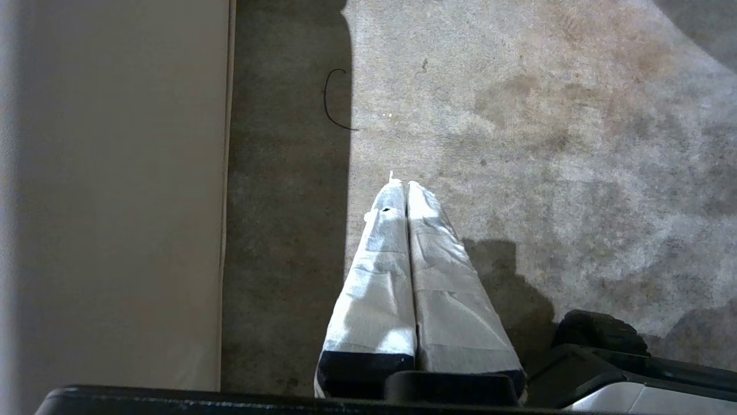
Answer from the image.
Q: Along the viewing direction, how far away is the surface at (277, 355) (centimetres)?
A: 56.5 centimeters or so.
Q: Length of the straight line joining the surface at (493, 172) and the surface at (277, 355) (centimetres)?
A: It's about 42.7 centimeters.
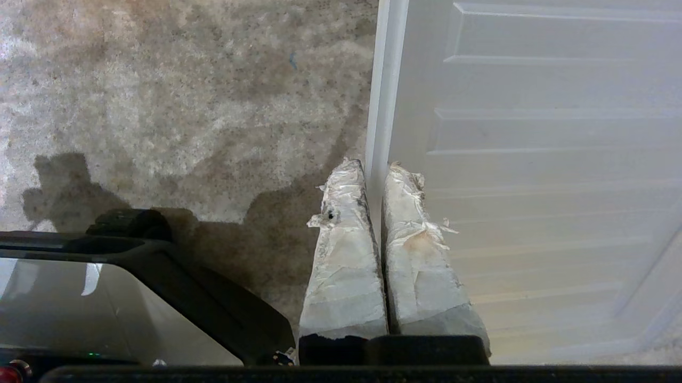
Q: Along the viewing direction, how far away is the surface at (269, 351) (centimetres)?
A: 38.2 centimeters or so.
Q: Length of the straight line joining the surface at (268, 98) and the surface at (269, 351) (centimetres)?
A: It's about 35.9 centimeters.
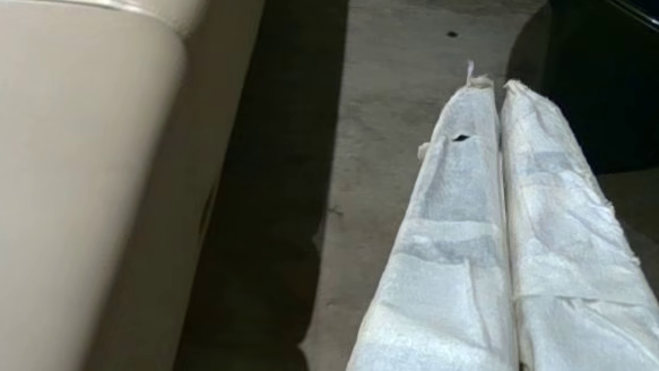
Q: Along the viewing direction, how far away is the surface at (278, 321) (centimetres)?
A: 87.3 centimeters or so.
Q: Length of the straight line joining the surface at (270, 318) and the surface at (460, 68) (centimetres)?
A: It's about 57.5 centimeters.
